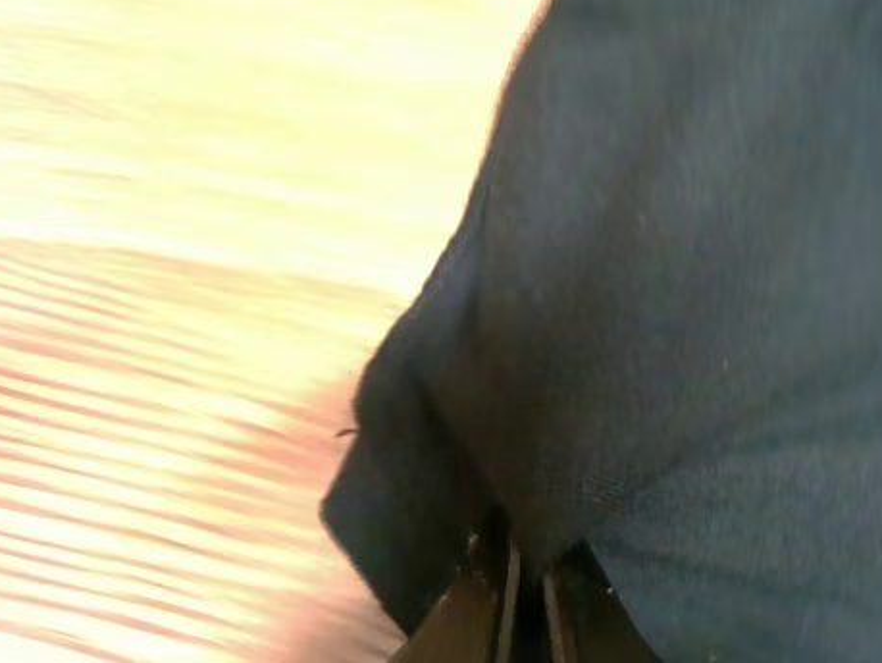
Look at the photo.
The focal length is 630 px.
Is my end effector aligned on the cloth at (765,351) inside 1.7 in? no
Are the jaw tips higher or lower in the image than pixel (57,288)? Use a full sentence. The jaw tips are lower in the image.
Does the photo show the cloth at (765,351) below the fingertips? No.
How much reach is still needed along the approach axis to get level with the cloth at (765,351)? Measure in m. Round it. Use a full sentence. Along the tool axis, the cloth at (765,351) sits beyond the tool tip by 0.06 m.
